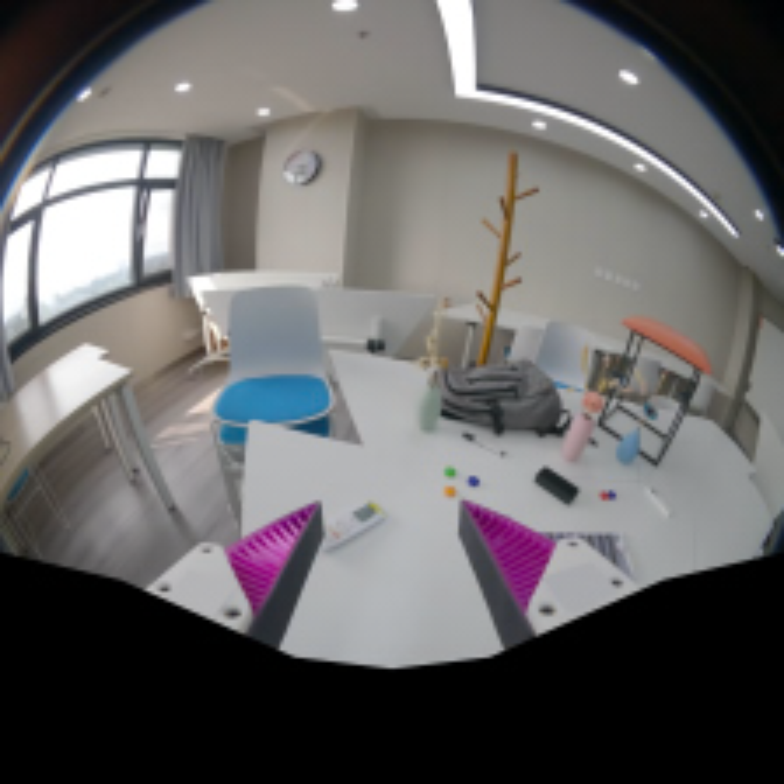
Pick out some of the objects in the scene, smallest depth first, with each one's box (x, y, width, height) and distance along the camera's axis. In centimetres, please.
1. white remote control: [322, 500, 63, 50], 59.2 cm
2. black case: [536, 469, 42, 35], 70.7 cm
3. pink bottle: [564, 413, 31, 49], 78.5 cm
4. blue bottle: [616, 427, 24, 39], 79.7 cm
5. green bottle: [420, 371, 21, 59], 87.1 cm
6. gray backpack: [438, 360, 132, 74], 95.0 cm
7. blue and white chair: [214, 287, 122, 231], 125.9 cm
8. blue and white chair: [536, 322, 56, 70], 174.3 cm
9. round wall clock: [284, 150, 38, 36], 201.6 cm

